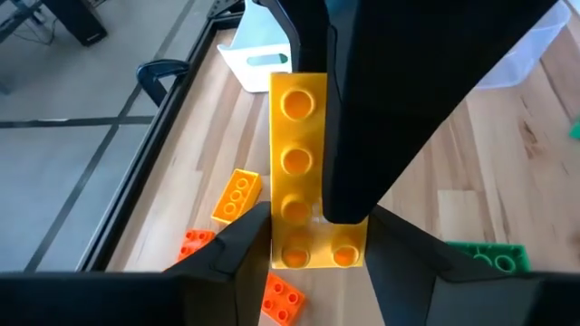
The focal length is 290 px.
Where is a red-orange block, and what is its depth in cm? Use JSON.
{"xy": [285, 299], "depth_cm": 25.7}
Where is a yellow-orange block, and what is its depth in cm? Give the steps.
Location: (240, 194)
Edges: (225, 223), (252, 172)
Size in pixels = sqrt((252 - 225)^2 + (223 - 172)^2) = 58 px
Physical size ≈ 6.4 cm
Depth = focal length * physical size / size in pixels = 290 * 6.4 / 58 = 32.0 cm
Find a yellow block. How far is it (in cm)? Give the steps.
Location: (314, 244)
Edges: (316, 73), (319, 267)
Size in pixels = sqrt((319 - 316)^2 + (267 - 73)^2) = 194 px
Physical size ≈ 6.3 cm
Depth = focal length * physical size / size in pixels = 290 * 6.3 / 194 = 9.4 cm
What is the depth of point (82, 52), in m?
2.69
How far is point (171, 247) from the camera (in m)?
0.34
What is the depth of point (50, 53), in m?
2.83
